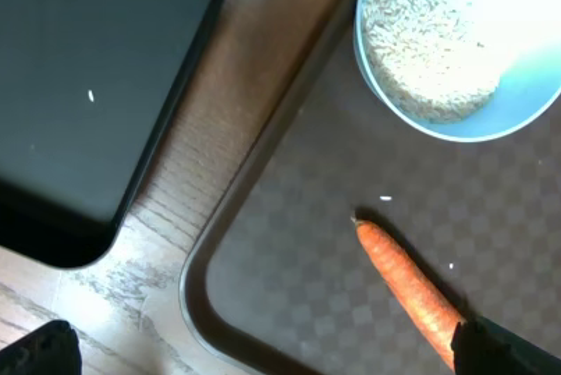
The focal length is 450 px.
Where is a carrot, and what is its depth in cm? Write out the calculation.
Location: (407, 286)
Endpoints: (397, 299), (425, 276)
Size in the image = sqrt((425 - 397)^2 + (299 - 276)^2) = 36 px
True size: about 2.2 cm
Depth = focal length * true size / size in the image = 450 * 2.2 / 36 = 27.5 cm
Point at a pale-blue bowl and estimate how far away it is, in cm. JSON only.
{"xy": [469, 28], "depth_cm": 25.8}
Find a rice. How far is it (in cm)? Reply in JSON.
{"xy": [426, 50], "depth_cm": 25.2}
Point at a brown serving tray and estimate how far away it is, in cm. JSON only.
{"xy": [274, 211], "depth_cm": 27.4}
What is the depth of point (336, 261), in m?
0.282
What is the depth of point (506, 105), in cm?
25.1
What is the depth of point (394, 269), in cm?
26.9
